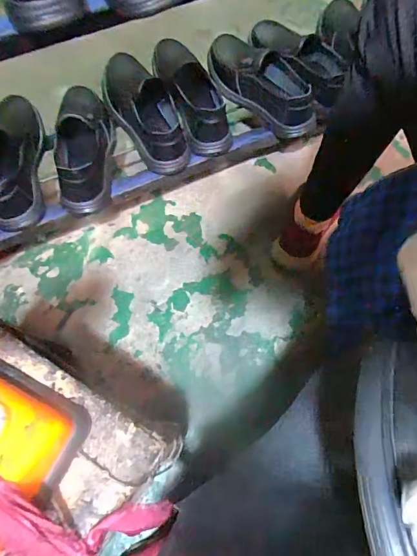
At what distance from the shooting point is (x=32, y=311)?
760 mm

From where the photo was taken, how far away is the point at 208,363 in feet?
2.245

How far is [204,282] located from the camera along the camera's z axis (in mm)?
761

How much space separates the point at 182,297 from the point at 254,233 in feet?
0.669

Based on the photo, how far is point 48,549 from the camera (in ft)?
1.039

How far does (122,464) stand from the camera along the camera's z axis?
14.21 inches

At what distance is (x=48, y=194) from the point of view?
3.059 ft

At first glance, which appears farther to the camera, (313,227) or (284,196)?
(284,196)

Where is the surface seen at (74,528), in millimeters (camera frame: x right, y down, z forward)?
(-116, 217, 341)

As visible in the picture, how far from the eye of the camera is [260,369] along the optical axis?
67.3 centimetres

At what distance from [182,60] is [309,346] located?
69.6 centimetres

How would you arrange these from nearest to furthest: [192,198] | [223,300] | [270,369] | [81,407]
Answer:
[81,407] < [270,369] < [223,300] < [192,198]

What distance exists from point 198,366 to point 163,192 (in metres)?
0.391

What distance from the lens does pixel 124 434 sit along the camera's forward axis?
37.2 cm

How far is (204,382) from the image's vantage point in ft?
2.182

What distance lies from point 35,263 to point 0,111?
0.933 ft

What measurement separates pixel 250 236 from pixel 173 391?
347 mm

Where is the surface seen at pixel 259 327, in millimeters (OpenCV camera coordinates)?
(93, 90, 721)

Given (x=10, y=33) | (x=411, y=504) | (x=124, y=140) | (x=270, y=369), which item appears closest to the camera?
(x=411, y=504)

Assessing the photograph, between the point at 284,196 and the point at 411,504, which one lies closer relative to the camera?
the point at 411,504

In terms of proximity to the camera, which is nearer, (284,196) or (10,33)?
(10,33)

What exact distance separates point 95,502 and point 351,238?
37.5 centimetres

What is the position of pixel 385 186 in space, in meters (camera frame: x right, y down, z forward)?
(0.189, -0.098, 0.422)
